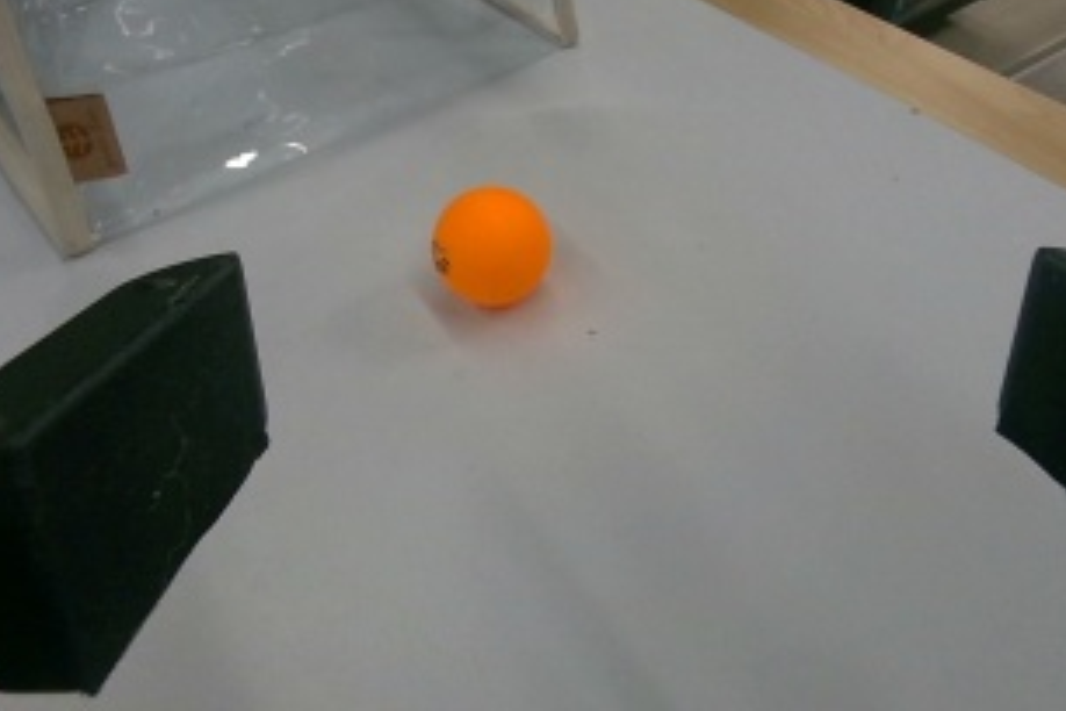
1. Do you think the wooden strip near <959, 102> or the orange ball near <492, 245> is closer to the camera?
The orange ball
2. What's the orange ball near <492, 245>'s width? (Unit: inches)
Approx. 1.5 in
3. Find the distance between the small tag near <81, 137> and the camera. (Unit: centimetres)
Approx. 26.1 cm
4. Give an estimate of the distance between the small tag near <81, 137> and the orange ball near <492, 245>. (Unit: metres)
Approx. 0.151 m
